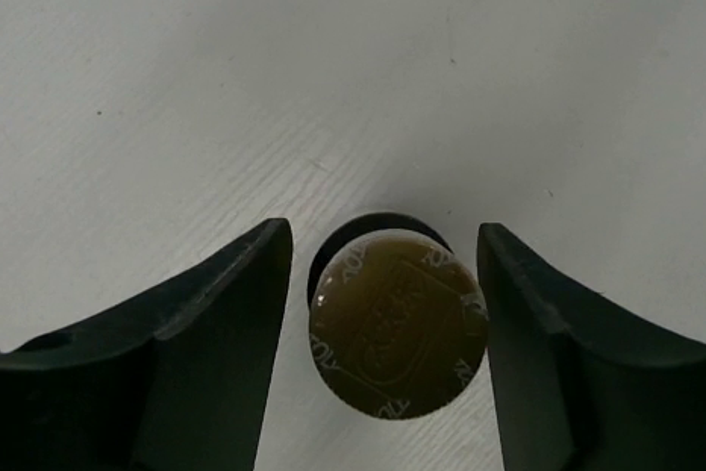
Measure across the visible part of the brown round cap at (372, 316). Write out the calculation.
Real size: about 2.8 cm
Opposite edges: (310, 319), (487, 312)
Size in pixels = sqrt((487 - 310)^2 + (319 - 312)^2) = 177 px
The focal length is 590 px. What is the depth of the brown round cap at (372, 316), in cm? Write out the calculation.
Depth = focal length * real size / size in pixels = 590 * 2.8 / 177 = 9.3 cm
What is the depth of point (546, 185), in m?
0.245
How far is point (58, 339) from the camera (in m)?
0.076
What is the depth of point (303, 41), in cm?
24.2
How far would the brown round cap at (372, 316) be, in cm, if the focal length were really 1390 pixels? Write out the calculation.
Depth = focal length * real size / size in pixels = 1390 * 2.8 / 177 = 22.0 cm
